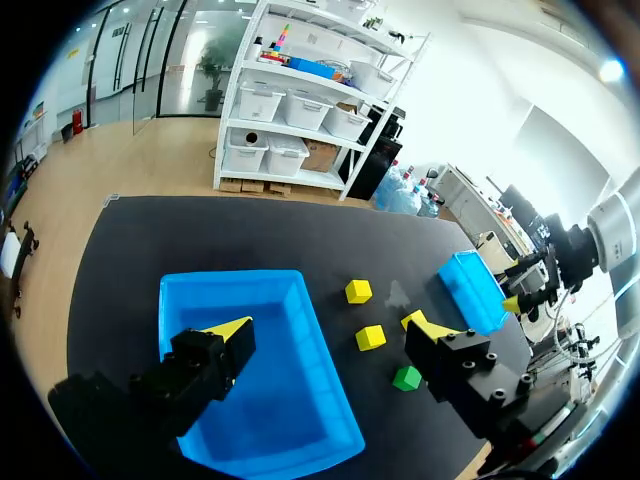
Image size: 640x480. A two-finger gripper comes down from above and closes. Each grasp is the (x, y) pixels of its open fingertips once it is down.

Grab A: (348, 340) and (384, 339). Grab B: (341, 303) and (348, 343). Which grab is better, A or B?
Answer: A

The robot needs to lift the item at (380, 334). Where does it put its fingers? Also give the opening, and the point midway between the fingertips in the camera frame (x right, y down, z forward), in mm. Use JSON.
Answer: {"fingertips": [[360, 327], [374, 352]], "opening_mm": 46, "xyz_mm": [57, 146, 295]}

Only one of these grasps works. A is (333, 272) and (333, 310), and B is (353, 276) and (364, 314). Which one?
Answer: B

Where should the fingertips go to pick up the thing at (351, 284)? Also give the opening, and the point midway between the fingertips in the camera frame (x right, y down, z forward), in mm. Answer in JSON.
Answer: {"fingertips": [[348, 277], [366, 312]], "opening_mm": 70, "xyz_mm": [46, 85, 347]}

